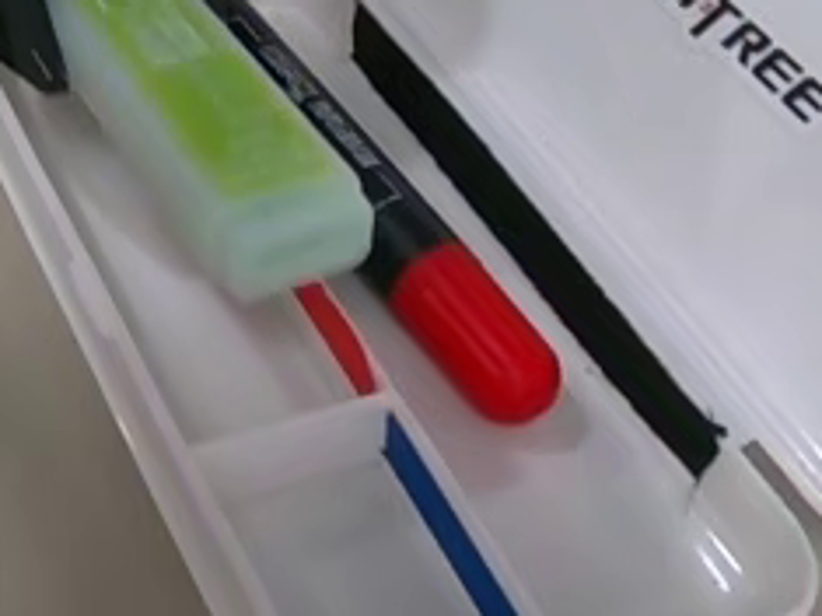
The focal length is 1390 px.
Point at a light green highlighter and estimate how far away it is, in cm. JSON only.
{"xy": [250, 187], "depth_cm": 21.5}
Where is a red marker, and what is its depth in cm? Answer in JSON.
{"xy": [431, 278], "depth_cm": 24.6}
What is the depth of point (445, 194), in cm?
28.2
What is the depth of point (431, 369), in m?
0.252
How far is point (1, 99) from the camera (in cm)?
27.1
